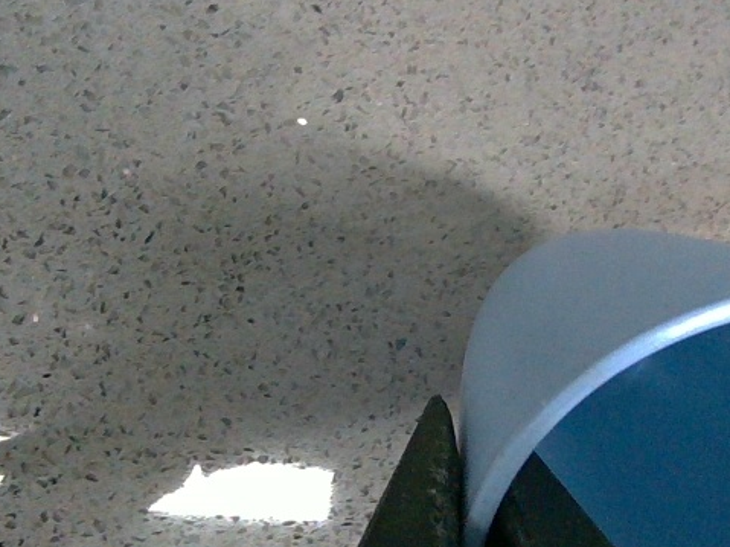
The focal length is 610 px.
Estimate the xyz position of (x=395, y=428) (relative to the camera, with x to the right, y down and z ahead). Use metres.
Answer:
(0.009, 0.047, 0.180)

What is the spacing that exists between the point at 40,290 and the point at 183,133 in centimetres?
5.2

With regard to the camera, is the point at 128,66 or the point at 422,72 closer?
the point at 128,66

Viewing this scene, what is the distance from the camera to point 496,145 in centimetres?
19.9

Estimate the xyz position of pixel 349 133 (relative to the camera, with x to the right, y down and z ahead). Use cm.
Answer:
(-0.4, -4.0, 17.9)

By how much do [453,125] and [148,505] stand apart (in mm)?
139

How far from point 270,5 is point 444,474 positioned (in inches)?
5.63

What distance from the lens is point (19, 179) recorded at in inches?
5.77

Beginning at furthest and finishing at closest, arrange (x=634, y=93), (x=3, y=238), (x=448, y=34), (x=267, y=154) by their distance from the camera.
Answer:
1. (x=634, y=93)
2. (x=448, y=34)
3. (x=267, y=154)
4. (x=3, y=238)

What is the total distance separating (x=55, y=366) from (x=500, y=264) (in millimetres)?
130

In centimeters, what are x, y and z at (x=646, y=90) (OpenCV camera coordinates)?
(10.6, -6.9, 22.6)

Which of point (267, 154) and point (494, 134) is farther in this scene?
point (494, 134)

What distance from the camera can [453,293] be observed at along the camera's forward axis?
0.190 meters

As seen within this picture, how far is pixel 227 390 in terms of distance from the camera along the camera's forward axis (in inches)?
6.36

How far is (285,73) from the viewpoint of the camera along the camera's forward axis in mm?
173

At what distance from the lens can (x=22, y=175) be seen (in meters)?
0.147

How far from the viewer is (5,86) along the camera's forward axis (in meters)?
0.147

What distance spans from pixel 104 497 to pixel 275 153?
98mm

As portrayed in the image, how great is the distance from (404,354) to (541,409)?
0.117 m

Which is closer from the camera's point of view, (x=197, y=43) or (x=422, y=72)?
(x=197, y=43)

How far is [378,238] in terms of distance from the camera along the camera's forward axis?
18.1 cm

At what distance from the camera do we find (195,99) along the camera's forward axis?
16.3 cm

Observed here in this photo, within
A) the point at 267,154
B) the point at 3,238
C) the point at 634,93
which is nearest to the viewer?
the point at 3,238
